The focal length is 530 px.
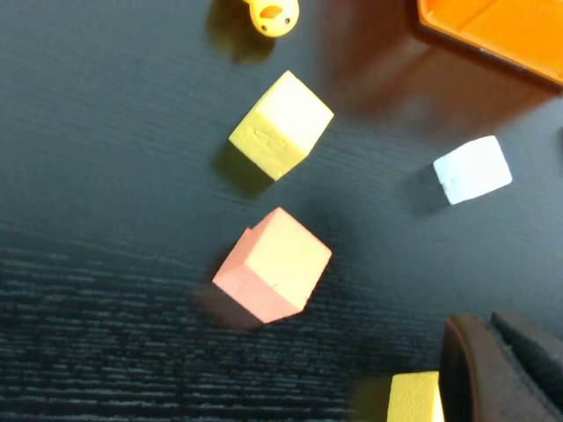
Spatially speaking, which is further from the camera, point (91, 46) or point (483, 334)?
point (91, 46)

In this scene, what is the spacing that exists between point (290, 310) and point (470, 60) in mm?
314

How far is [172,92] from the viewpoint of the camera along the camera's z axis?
29.9 cm

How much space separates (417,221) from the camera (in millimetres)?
365

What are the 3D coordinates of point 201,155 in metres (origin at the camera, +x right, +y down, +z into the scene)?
(-0.043, -0.035, 0.295)

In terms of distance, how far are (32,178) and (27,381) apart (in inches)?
3.57

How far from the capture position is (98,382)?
233 mm

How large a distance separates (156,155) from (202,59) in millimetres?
73

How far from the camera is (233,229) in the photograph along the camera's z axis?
0.290m

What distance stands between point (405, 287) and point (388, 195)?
0.207 feet

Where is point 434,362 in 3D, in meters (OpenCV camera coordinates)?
(0.096, 0.090, 0.332)

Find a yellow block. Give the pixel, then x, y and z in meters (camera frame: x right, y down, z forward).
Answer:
(413, 398), at (0.073, 0.098, 0.290)

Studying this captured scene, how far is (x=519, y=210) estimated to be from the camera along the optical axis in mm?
426

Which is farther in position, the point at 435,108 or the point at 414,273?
the point at 435,108

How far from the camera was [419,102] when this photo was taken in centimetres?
40.7

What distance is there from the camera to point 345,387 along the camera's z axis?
294 millimetres

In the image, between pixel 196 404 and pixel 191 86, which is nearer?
pixel 196 404

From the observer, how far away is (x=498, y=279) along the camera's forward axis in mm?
387
